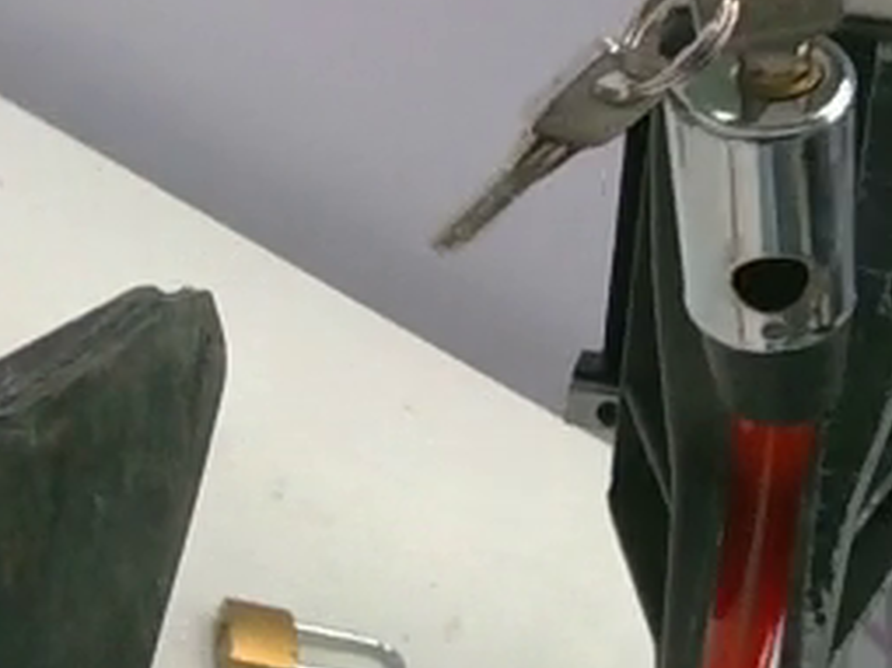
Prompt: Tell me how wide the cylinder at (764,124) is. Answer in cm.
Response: My estimate is 2 centimetres.

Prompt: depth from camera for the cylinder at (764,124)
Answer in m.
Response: Maybe 0.17 metres.

